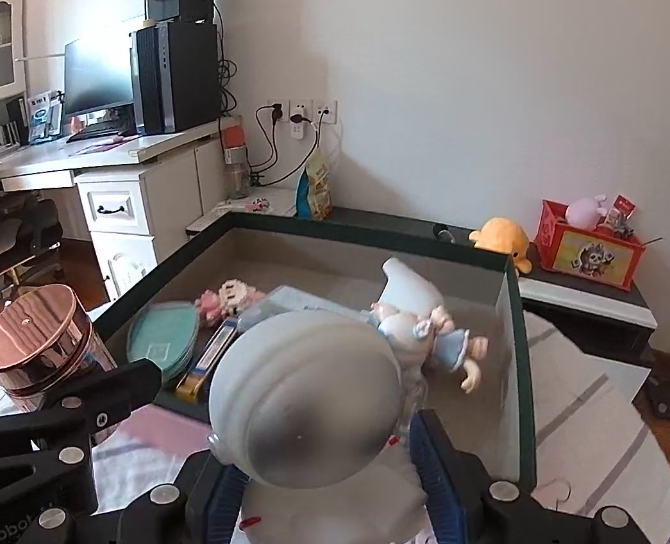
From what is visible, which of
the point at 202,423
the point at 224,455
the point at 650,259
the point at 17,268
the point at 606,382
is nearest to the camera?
the point at 224,455

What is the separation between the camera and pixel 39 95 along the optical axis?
1.575 metres

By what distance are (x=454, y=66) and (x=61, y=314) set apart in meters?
1.290

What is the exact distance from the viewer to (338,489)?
0.088 meters

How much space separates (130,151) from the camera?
3.103 feet

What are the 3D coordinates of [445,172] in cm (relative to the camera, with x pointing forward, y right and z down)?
(127.9, 37.3, -34.3)

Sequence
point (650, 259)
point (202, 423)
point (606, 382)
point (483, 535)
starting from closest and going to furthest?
point (483, 535) → point (202, 423) → point (606, 382) → point (650, 259)

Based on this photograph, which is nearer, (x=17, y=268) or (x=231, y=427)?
(x=231, y=427)

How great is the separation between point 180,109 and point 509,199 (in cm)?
111.4

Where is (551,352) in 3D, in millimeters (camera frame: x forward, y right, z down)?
(300, 187, 64)

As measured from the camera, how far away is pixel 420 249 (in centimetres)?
35.6

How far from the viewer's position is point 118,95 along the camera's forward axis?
4.250ft

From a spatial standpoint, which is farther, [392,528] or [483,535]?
[392,528]

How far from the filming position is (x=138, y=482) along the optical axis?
19.0 cm

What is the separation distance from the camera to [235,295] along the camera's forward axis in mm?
312

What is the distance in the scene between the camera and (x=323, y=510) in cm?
8.7

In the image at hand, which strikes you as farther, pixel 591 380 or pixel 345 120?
pixel 345 120

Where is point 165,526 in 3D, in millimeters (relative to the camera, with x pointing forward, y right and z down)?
(61, -34, 49)

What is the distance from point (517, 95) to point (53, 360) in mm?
1335

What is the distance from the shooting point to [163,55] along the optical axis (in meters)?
0.993

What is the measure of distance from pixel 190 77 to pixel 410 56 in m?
0.705

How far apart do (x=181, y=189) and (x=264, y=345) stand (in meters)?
1.200

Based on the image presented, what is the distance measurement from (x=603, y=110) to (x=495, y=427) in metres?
1.272
